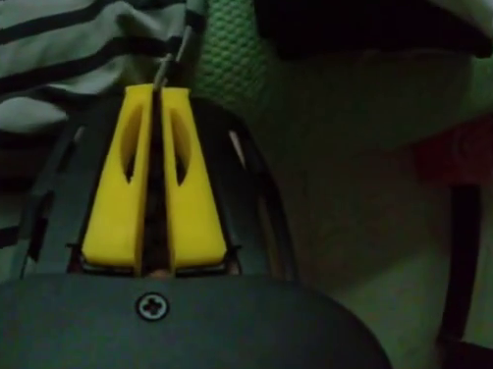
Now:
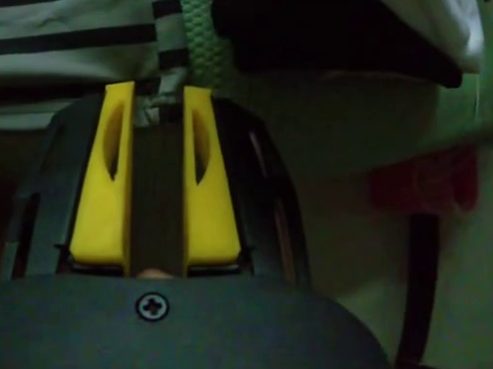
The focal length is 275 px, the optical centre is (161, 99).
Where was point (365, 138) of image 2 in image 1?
[403, 113]
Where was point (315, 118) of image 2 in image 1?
[354, 97]
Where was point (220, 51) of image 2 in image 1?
[259, 41]
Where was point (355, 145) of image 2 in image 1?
[393, 121]
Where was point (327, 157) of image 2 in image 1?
[367, 134]
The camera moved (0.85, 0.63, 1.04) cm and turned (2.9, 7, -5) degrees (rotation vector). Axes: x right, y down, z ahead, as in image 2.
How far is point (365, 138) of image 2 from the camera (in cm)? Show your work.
In image 1: (403, 113)
Lens distortion: too large to triangulate
Depth by eye ≈ 22.0 cm
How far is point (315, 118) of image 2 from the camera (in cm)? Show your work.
In image 1: (354, 97)
Lens distortion: too large to triangulate
Depth by eye ≈ 19.4 cm
